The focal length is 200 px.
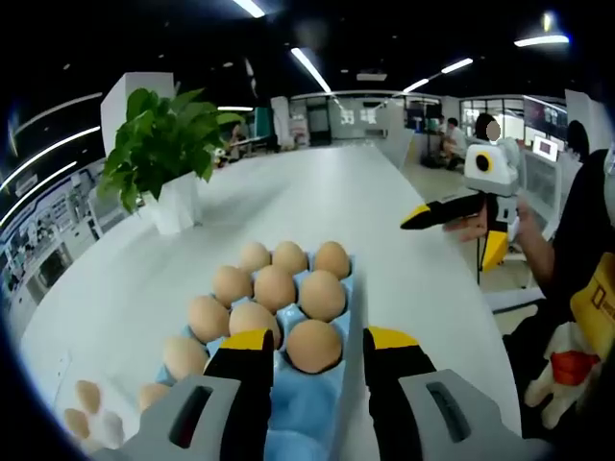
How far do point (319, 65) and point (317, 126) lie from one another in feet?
6.080

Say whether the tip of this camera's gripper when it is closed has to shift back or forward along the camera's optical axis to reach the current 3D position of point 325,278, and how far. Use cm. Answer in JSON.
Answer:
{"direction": "forward", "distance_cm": 4.0}

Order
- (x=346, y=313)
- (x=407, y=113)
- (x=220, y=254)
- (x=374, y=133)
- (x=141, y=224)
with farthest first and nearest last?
1. (x=374, y=133)
2. (x=407, y=113)
3. (x=141, y=224)
4. (x=220, y=254)
5. (x=346, y=313)

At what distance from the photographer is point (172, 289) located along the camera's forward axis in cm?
24.4

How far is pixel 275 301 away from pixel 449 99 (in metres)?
6.387

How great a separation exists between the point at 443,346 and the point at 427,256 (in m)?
0.141

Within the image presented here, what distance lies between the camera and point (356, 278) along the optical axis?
0.241 m

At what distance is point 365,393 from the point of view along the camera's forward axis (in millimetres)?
120

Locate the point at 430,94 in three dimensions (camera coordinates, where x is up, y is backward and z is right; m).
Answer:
(3.879, -4.005, 3.221)

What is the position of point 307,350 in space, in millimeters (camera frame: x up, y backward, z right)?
(-74, -115, -5)

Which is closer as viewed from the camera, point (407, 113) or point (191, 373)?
point (191, 373)

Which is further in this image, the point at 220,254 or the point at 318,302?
the point at 220,254

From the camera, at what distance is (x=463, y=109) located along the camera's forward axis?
11.764 feet

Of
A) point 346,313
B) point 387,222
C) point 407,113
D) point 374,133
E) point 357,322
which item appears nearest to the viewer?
point 346,313

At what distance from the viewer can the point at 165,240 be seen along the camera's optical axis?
1.275 feet

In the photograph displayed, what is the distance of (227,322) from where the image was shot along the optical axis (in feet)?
0.490

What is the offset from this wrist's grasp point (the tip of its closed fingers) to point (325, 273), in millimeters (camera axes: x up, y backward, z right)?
(17, -46, 12)

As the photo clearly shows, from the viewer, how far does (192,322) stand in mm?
136

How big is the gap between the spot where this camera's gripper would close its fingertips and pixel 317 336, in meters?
0.017

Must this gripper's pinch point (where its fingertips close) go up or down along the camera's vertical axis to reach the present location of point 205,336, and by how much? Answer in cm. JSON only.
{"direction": "down", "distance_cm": 3.1}

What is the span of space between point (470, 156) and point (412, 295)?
0.649 ft

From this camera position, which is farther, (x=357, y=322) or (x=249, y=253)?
(x=249, y=253)

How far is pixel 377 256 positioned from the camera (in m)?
0.271

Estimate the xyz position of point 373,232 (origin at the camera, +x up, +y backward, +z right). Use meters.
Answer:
(0.002, -0.327, 0.097)

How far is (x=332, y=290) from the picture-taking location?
157 millimetres

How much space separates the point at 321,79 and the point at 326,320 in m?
5.707

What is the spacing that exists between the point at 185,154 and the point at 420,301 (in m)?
0.464
